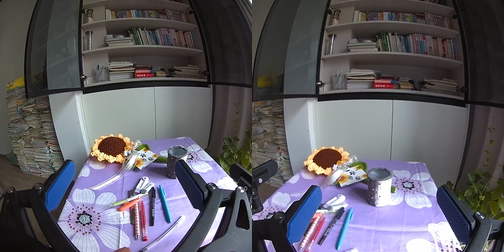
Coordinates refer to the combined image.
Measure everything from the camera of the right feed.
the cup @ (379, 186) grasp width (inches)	2.6
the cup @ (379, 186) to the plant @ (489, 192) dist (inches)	22.0
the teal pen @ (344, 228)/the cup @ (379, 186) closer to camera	teal pen
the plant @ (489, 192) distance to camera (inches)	18.7
